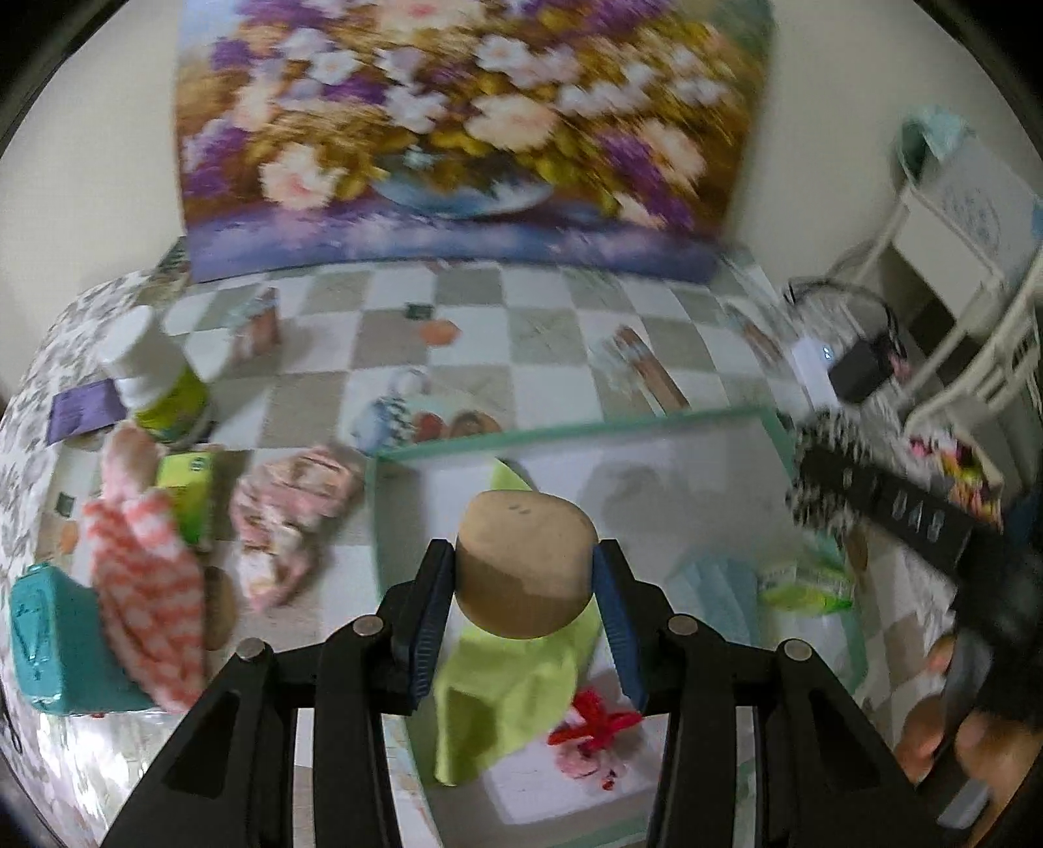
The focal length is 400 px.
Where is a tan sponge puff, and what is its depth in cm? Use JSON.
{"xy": [527, 564], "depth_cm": 11.2}
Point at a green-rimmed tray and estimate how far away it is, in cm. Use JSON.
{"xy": [587, 434], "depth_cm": 24.8}
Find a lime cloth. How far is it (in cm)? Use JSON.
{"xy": [514, 679], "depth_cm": 17.8}
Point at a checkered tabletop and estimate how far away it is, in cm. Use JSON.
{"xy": [535, 340], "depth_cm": 31.3}
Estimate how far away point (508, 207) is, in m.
0.33
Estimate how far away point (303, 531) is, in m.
0.20
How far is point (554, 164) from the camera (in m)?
0.30
